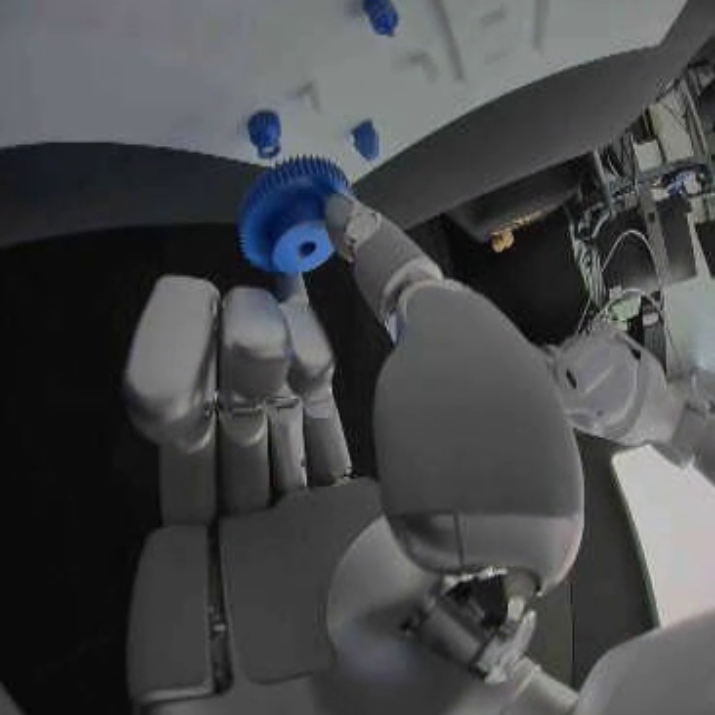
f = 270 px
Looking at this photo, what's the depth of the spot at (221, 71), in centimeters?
8.9 cm
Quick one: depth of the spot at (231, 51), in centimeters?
8.2 cm
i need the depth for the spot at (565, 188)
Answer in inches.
33.0 in
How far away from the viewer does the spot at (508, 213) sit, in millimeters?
1053 mm
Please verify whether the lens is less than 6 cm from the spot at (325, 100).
No
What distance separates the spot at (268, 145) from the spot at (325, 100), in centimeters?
4.6 cm
